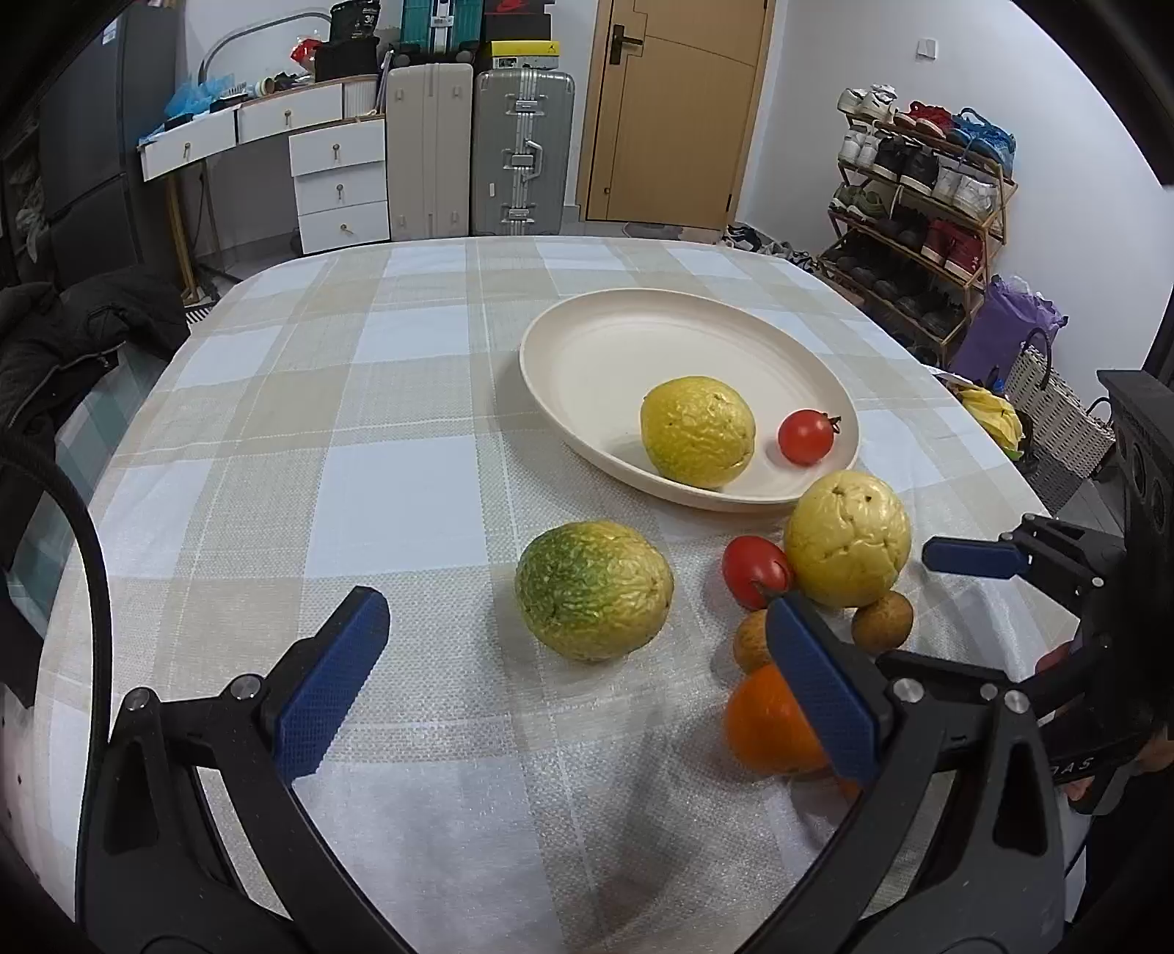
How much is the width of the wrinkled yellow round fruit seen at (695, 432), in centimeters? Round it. 5 cm
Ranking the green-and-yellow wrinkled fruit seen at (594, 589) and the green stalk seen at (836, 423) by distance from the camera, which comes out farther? The green stalk
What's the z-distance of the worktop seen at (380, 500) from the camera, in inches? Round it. 7 in
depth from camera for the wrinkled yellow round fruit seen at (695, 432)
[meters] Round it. 0.18 m
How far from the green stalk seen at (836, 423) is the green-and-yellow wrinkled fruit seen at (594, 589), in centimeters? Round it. 17 cm
